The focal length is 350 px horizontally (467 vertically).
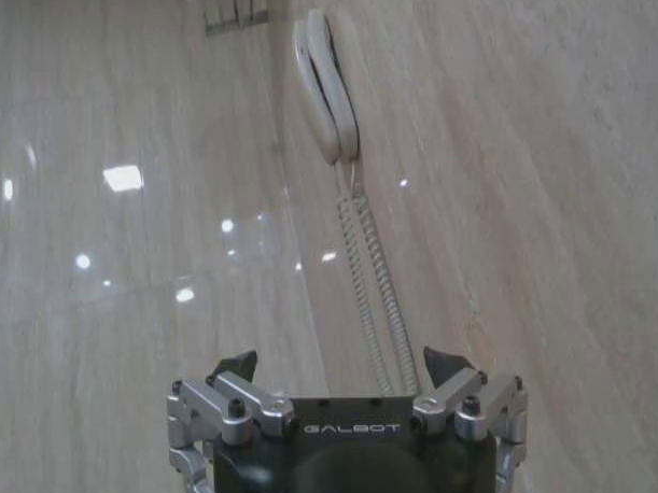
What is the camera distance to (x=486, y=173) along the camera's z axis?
0.305 meters

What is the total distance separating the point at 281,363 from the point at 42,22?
1.342 meters

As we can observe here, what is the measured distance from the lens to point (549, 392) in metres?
0.265

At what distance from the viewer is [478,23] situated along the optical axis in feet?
0.931

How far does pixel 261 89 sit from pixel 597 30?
1.328 m

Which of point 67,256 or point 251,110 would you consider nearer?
point 67,256

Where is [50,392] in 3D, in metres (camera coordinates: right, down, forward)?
(-0.803, 0.315, 0.981)

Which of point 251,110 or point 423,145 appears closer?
point 423,145

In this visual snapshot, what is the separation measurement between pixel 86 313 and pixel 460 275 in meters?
1.139

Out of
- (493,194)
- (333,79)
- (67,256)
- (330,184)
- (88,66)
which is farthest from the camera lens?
(88,66)

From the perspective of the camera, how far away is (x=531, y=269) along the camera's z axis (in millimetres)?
269

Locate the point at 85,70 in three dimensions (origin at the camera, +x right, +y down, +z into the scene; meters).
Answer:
(-0.912, -0.495, 1.297)

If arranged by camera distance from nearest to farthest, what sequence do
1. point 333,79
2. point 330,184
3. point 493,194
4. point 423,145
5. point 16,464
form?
point 493,194 < point 423,145 < point 333,79 < point 330,184 < point 16,464

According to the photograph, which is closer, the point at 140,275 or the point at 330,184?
the point at 330,184

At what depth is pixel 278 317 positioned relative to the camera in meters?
1.158

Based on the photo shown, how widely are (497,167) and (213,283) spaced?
1021mm

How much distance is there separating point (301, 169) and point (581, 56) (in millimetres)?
863

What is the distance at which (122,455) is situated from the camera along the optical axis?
96.1 cm

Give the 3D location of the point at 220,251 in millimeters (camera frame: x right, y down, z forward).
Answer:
(-371, 13, 1190)

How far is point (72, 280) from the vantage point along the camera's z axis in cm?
108.1

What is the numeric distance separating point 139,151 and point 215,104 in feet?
1.003

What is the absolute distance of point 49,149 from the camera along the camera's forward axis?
3.896ft

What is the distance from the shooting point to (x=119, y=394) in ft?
3.311
